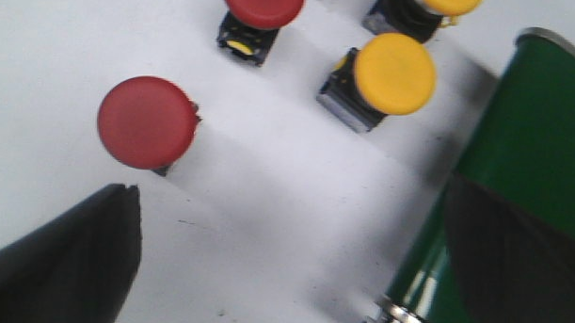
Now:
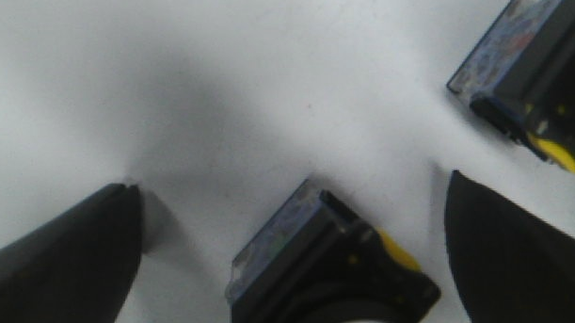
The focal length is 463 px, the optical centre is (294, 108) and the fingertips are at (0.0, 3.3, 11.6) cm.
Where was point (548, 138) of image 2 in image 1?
[229, 39]
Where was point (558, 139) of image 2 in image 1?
[233, 38]
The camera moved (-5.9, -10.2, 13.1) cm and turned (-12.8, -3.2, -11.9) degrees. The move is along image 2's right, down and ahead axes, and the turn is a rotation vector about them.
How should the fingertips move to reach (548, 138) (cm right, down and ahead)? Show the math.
In image 1: (229, 39)
Lens distortion: small
Corrected for the turn = (229, 39) rotated by (12.8, 3.2, 11.9) degrees = (279, -81)
Parallax in x = 279 - 548 = -269 px
Pixels from centre = 279 - 294 = -15 px
Depth = (focal length × move right - pixels from centre × move ahead) / parallax = (463 × (-5.9) - (-15) × 13.1) / (-269) = (-2731.7 - (-196.5)) / (-269) = -2535.2 / (-269) = 9.4 cm
Right of the camera = (x - centre x) × depth / focal length = (548 - 294) × 9.4 / 463 = 5.2 cm
Down from the camera = (y - centre y) × depth / focal length = (138 - 108) × 9.4 / 463 = 0.6 cm
Offset = (right, down, depth) - fingertips = (5.2, 0.6, 9.4) - (0.0, 3.3, 11.6) = (5.2, -2.7, -2.2) cm
Between the fingers? no
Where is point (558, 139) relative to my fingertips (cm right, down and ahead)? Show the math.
In image 1: (233, 38)
Lens distortion: small
Corrected for the turn = (233, 38) rotated by (12.8, 3.2, 11.9) degrees = (284, -81)
Parallax in x = 284 - 558 = -274 px
Pixels from centre = 284 - 294 = -10 px
Depth = (focal length × move right - pixels from centre × move ahead) / parallax = (463 × (-5.9) - (-10) × 13.1) / (-274) = (-2731.7 - (-131)) / (-274) = -2600.7 / (-274) = 9.5 cm
Right of the camera = (x - centre x) × depth / focal length = (558 - 294) × 9.5 / 463 = 5.4 cm
Down from the camera = (y - centre y) × depth / focal length = (139 - 108) × 9.5 / 463 = 0.6 cm
Offset = (right, down, depth) - fingertips = (5.4, 0.6, 9.5) - (0.0, 3.3, 11.6) = (5.4, -2.7, -2.1) cm
Between the fingers? no
